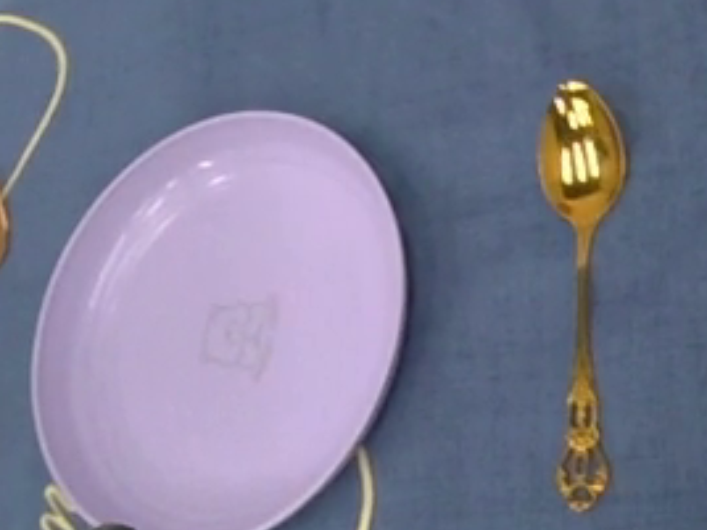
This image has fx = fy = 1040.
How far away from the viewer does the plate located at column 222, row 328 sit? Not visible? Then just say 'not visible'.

around 479 mm

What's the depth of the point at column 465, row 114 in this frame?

around 450 mm

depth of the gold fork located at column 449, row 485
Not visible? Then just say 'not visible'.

not visible

